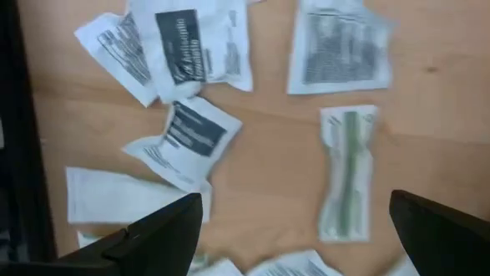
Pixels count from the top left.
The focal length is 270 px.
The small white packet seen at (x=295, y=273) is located ten centimetres from the end effector's fingertips.
